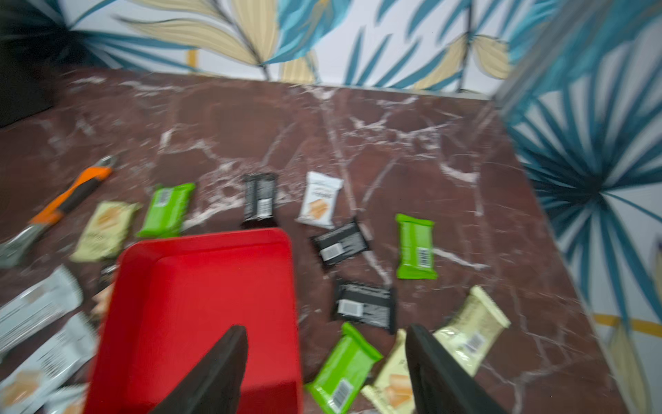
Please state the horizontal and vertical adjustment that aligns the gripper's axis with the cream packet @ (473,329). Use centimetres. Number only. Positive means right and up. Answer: (18.2, -17.1)
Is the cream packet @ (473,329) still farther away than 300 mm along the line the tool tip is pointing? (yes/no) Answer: No.
